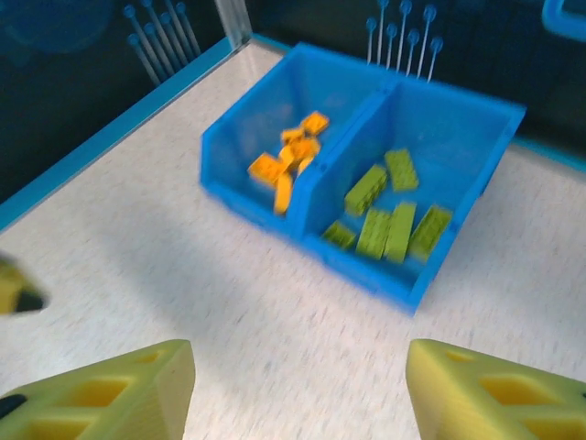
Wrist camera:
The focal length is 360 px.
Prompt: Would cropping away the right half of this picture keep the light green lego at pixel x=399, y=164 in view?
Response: no

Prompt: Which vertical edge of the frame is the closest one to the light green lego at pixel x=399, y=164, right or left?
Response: right

